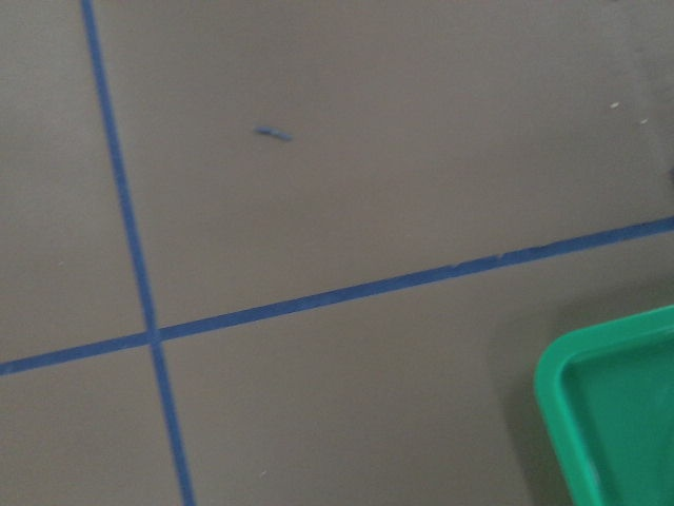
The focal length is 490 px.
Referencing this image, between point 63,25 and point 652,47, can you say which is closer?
point 652,47

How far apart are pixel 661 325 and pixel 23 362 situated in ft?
1.527

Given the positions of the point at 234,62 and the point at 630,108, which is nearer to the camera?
the point at 630,108

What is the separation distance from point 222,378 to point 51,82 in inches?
11.29

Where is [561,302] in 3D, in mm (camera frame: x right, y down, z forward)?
(161, 34, 350)

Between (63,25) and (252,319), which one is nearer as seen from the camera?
(252,319)

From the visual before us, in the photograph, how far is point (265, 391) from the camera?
1.206 feet

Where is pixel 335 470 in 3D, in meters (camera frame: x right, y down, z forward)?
(-0.001, 0.157, 0.357)

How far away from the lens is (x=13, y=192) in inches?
15.92

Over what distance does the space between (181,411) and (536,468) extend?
26.2cm

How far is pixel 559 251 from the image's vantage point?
13.91 inches

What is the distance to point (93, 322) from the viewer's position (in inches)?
15.23

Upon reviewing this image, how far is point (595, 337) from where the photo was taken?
312 millimetres

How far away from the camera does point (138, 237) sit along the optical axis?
15.33 inches

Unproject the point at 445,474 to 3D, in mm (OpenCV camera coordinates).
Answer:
(78, 157, 349)

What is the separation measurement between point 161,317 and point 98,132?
6.38 inches

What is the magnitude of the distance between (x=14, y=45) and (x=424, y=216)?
1.241ft

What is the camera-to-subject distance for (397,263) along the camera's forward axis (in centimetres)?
36.6

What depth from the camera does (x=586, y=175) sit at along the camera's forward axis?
1.171ft

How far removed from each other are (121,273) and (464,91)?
302 mm

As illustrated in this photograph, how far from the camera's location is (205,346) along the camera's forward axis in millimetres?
376
